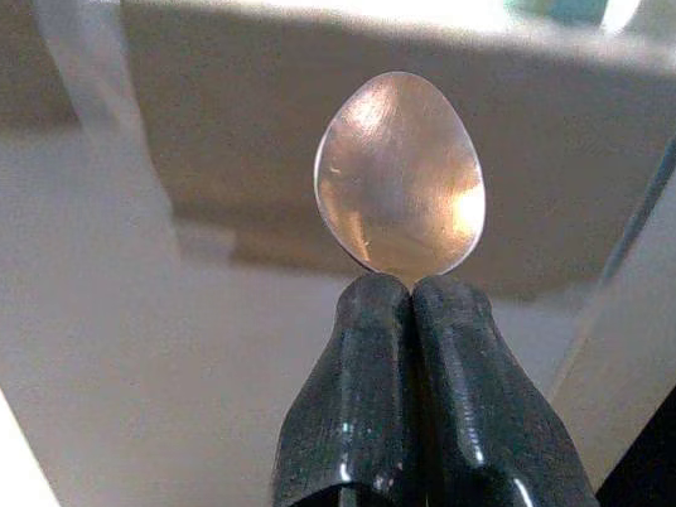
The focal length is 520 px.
distance from camera to point (222, 148), in mm? Roughly is fine.
311 millimetres
How far from the camera would you say point (129, 304) is, in mm? Roughly is fine.
409 millimetres
Compared with point (204, 313), is point (394, 394) farther from the camera?
No
